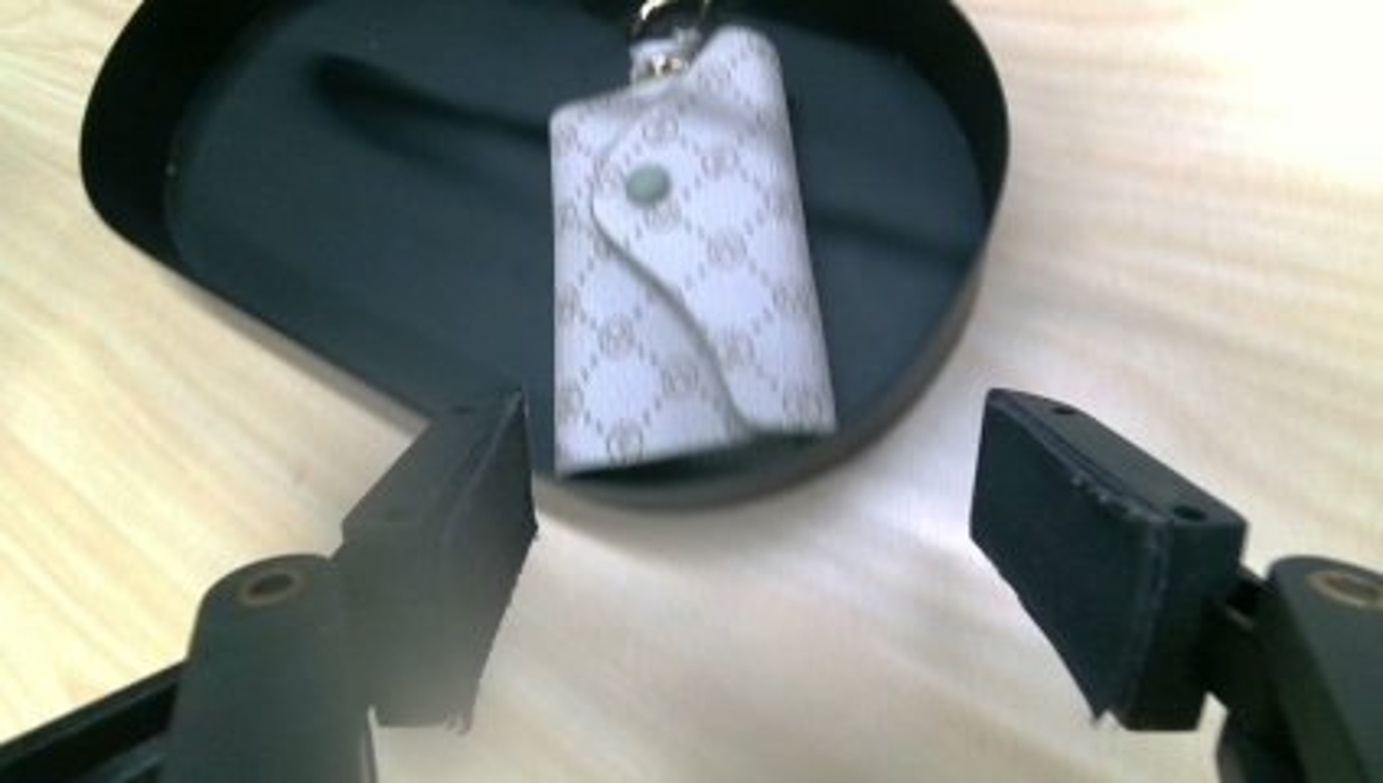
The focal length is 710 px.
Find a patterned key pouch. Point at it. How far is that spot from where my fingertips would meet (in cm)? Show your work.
Where the fingertips would meet: pixel (746, 432), depth ≈ 11.2 cm
Patterned key pouch: pixel (686, 259), depth ≈ 15.5 cm
Forward = object depth − fingertip depth = 15.5 − 11.2 = 4.3 cm
Right of the fingertips ≈ -1.0 cm
Down from the fingertips ≈ -3.5 cm
Distance = √(forward² + right² + down²) = √(4.3² + (-1.0)² + (-3.5)²) = 5.6 cm
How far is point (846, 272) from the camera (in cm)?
17.3
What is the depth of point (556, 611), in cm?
16.5
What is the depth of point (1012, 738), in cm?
13.4
